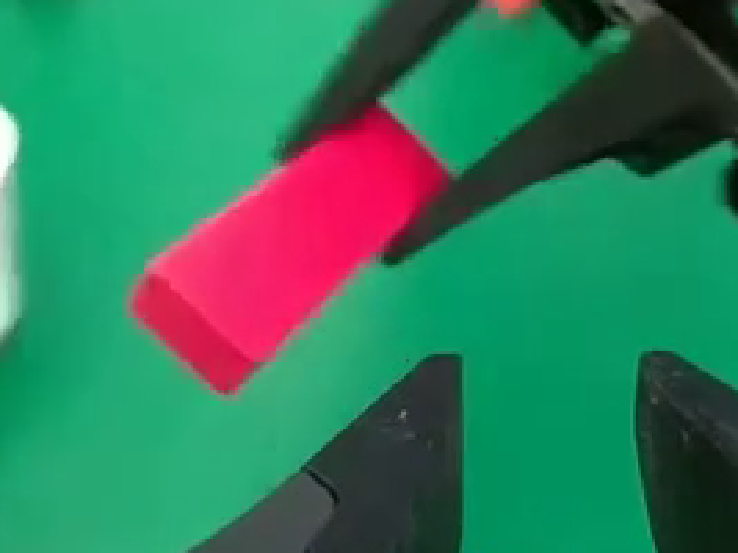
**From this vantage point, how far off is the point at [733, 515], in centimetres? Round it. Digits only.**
7

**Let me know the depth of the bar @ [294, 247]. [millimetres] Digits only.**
162

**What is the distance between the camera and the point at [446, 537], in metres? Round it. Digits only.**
0.09

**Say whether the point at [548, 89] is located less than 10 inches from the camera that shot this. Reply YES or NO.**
NO.

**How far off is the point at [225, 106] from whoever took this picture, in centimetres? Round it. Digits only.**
42

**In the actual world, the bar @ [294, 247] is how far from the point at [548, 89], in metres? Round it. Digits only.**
0.33

